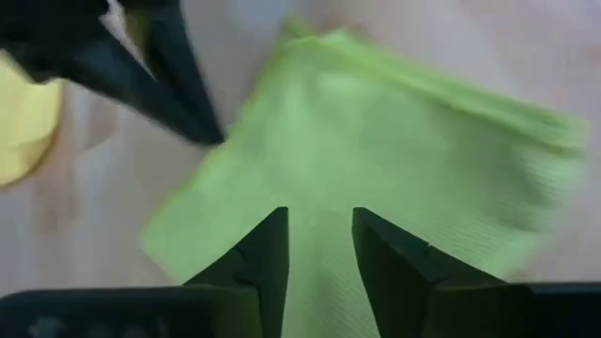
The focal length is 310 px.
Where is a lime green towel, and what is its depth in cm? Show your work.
Location: (363, 132)
Edges: (235, 128), (509, 270)
Apparent span = √((509 − 235)² + (270 − 128)²) = 309 px
Physical span ≈ 15.3 cm
Depth = focal length × physical span / apparent span = 310 × 15.3 / 309 = 15.3 cm
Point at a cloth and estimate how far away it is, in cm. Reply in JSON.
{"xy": [30, 99], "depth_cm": 24.7}
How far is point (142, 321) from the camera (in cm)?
3.6
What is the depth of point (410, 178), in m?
0.14
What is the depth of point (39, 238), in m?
0.21
